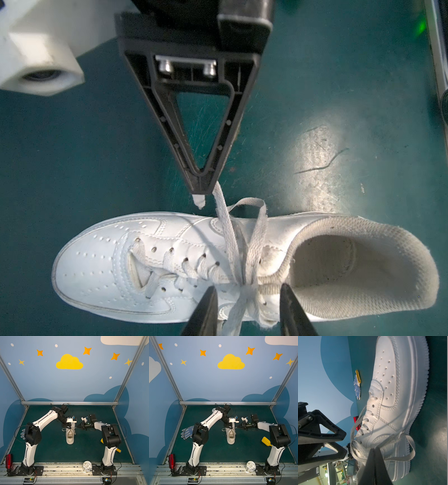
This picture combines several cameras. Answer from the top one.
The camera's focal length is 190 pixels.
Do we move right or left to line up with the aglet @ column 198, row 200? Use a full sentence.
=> For alignment with the aglet @ column 198, row 200, the direction of travel is left.
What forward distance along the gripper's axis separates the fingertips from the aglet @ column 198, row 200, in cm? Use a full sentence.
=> The along-axis distance from the fingertips to the aglet @ column 198, row 200 works out to 5.3 cm.
